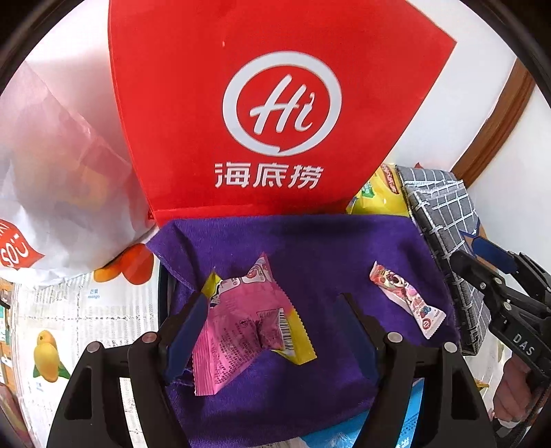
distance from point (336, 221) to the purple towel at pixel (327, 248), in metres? 0.034 m
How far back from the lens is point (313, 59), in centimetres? 9.2 cm
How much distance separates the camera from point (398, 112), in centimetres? 12.7 cm
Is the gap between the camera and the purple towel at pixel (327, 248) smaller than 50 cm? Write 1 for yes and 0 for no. 1
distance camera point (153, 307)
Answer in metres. 0.181 m
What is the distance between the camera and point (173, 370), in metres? 0.063 m
